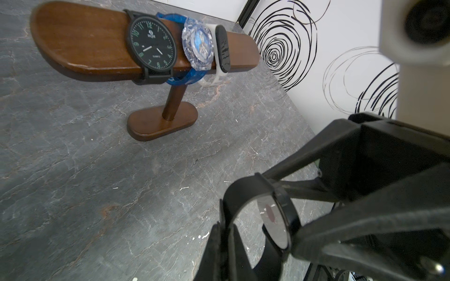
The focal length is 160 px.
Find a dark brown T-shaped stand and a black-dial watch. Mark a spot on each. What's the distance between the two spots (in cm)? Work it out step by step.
Dark brown T-shaped stand: at (78, 33), depth ~ 10.5 cm
Black-dial watch: at (150, 42), depth ~ 12.9 cm
Difference in the image plane ~ 3.8 cm
Depth difference = 12.9 - 10.5 = 2.4 cm
Total distance = sqrt(difference in the image plane**2 + depth difference**2) = sqrt(3.8**2 + 2.4**2) = 4.5 cm
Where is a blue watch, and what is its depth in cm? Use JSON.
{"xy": [196, 34], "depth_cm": 14.9}
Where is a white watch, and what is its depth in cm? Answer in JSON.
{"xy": [218, 29], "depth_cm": 17.2}
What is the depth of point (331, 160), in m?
0.127
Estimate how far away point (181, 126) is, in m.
0.283
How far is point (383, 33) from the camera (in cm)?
7.8
